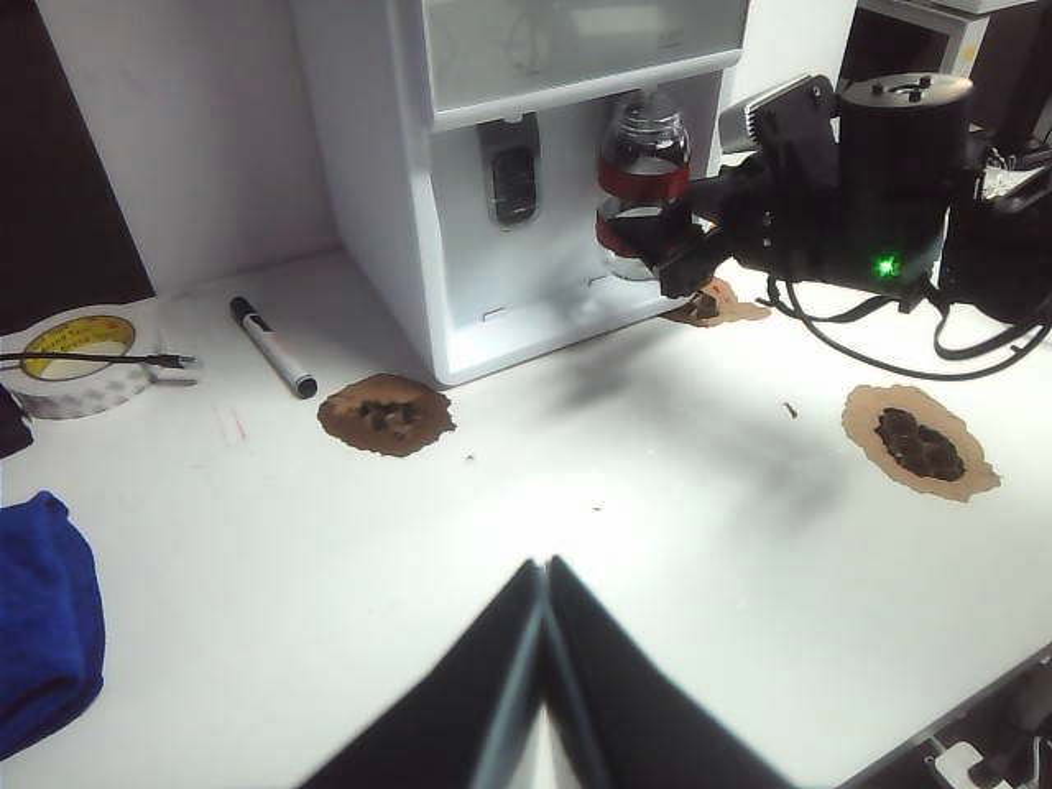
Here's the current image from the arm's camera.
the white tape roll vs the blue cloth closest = the blue cloth
